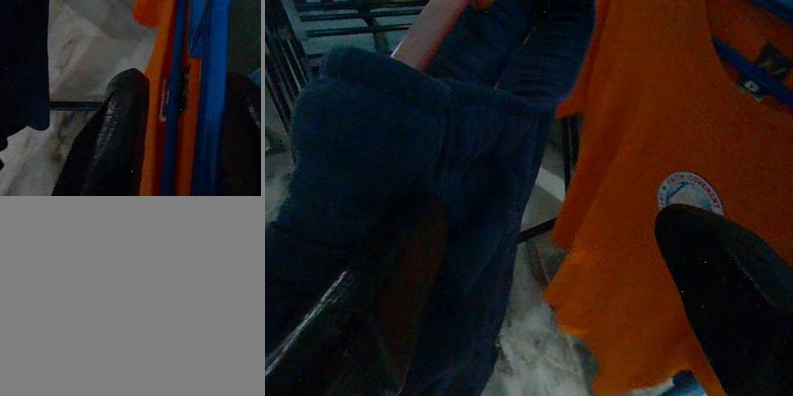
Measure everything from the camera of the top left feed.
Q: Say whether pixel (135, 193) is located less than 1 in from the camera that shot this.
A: No
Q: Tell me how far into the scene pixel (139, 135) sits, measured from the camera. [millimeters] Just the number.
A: 71
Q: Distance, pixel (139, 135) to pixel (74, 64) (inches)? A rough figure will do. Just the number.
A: 35
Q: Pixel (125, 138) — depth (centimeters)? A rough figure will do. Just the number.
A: 7
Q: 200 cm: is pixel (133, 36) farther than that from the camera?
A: No
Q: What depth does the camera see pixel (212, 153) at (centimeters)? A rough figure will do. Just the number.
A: 7
